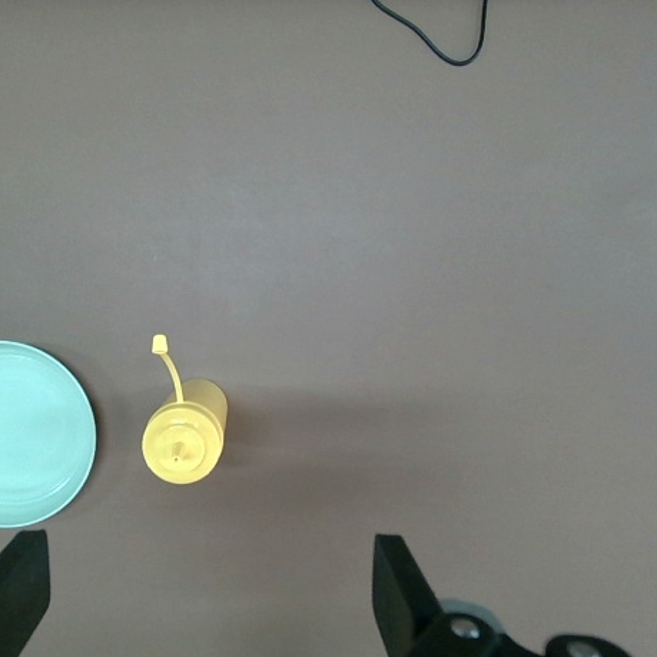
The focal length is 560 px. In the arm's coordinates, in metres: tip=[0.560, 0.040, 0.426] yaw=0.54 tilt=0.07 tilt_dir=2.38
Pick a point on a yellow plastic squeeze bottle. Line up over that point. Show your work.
Yellow plastic squeeze bottle: at (185, 437)
Spot straight below the gripper: (246, 384)
Offset right in the image ≈ -0.043 m
Offset up in the image ≈ -0.021 m
Image right, in the arm's axes = (cos(yaw), sin(yaw)) = (cos(0.54), sin(0.54)) = (0.858, 0.514)
Image up, in the arm's axes = (-sin(yaw), cos(yaw)) = (-0.514, 0.858)
Move = offset right × image right + offset up × image up = -0.043 × (0.858, 0.514) + (-0.021) × (-0.514, 0.858) = (-0.026, -0.040) m
Target = tip + move = (0.560, 0.040) + (-0.026, -0.040) = (0.534, 0.000) m
Length of the move = √((-0.026)² + (-0.040)²) = 0.048 m
Already lined up (within 0.02 m)? 0.048 ≥ 0.02, so no
